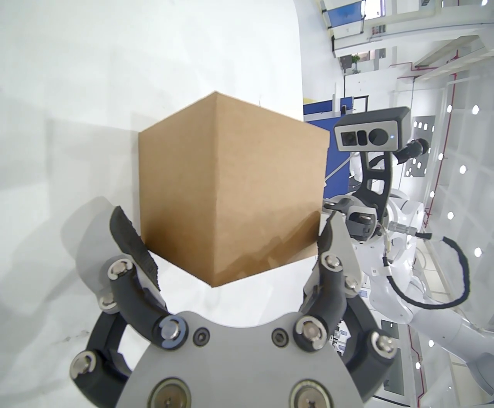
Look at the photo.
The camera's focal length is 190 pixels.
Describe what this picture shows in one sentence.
A robot gripper with two dark fingers reaches around a plain brown cardboard box on a white surface, with another robot arm and a bright indoor space in the background.
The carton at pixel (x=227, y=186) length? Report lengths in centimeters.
12.5 cm
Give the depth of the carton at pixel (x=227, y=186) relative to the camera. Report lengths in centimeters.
8.4 cm
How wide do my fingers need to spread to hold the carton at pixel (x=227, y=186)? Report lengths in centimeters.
8.7 cm
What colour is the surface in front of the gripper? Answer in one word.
White
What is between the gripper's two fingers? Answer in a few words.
A brown cardboard box
